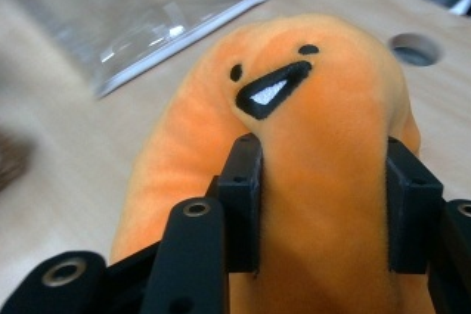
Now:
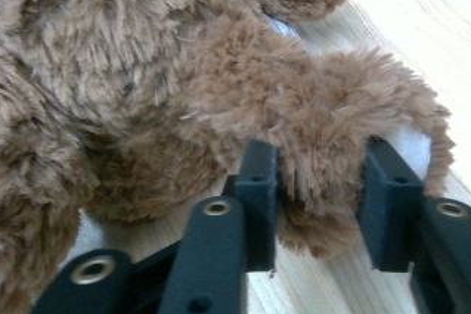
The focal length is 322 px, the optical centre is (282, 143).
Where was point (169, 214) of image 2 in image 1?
out of view
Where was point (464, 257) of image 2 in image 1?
on the gripper
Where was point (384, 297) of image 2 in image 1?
out of view
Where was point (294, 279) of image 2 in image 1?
out of view
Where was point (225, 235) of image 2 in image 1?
on the gripper
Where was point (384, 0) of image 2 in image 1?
[139, 93]
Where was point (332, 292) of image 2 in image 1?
out of view
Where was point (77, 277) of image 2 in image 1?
on the gripper
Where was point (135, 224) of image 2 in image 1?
out of view
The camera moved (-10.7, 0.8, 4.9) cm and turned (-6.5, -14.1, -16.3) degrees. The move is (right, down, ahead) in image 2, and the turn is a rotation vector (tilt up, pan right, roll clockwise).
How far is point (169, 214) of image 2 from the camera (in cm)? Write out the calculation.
In image 1: out of view, so can't triangulate
Estimated depth ~ 16.3 cm
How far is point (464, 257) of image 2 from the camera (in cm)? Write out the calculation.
In image 1: it moves with the camera, so can't triangulate
Estimated depth ~ 5.4 cm
